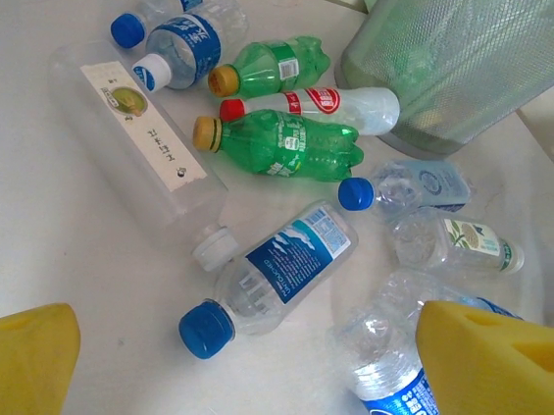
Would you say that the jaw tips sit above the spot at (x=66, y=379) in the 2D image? Yes
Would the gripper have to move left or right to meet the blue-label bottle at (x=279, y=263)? Right
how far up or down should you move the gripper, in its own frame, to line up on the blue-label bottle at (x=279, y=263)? Down by 9.3 centimeters
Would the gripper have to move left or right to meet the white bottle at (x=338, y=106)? Right
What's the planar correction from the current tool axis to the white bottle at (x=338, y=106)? Right by 9.9 centimeters, down by 3.4 centimeters
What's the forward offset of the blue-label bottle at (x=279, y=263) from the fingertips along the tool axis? Roughly 14.2 centimeters
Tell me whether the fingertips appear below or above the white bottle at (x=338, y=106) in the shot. Below
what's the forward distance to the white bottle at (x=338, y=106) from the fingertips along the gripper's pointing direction Roughly 32.8 centimeters
